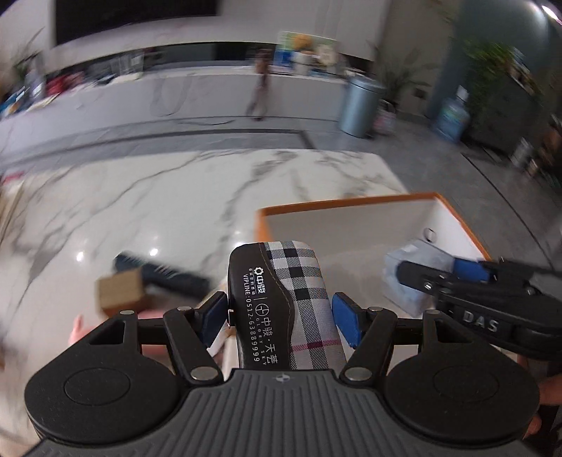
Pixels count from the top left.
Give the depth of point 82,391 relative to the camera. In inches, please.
1.6

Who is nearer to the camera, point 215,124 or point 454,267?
point 454,267

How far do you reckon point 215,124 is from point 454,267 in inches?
62.2

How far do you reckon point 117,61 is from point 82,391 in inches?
77.6

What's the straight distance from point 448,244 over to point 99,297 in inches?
19.0

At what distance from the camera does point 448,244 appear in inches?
13.9

